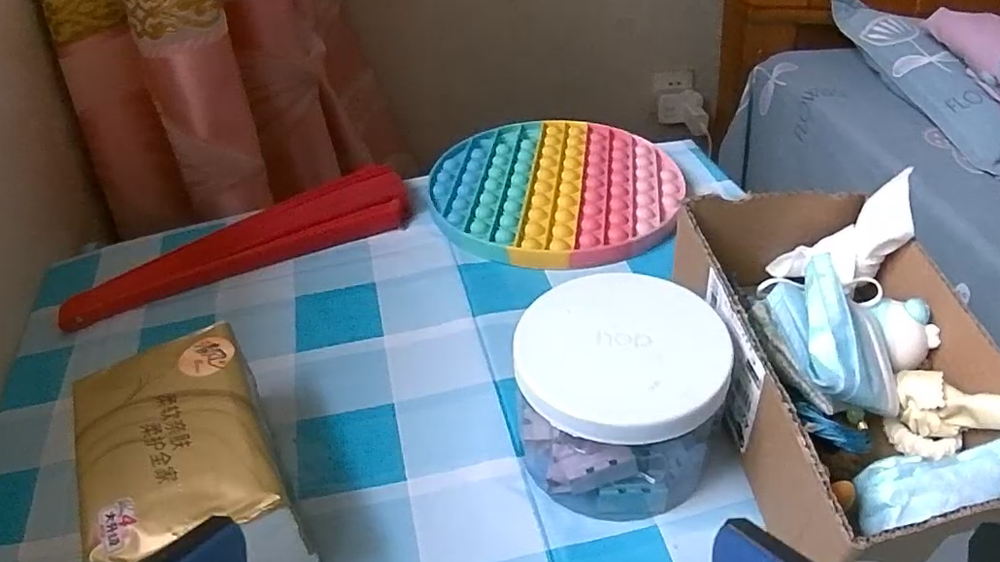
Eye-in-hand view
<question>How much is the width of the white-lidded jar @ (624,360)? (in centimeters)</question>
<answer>9 centimeters</answer>
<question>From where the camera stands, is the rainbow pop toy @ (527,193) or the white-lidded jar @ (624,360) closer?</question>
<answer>the white-lidded jar</answer>
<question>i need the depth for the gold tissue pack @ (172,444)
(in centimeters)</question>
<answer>29 centimeters</answer>
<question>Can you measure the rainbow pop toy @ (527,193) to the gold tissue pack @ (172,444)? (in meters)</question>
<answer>0.31 meters</answer>
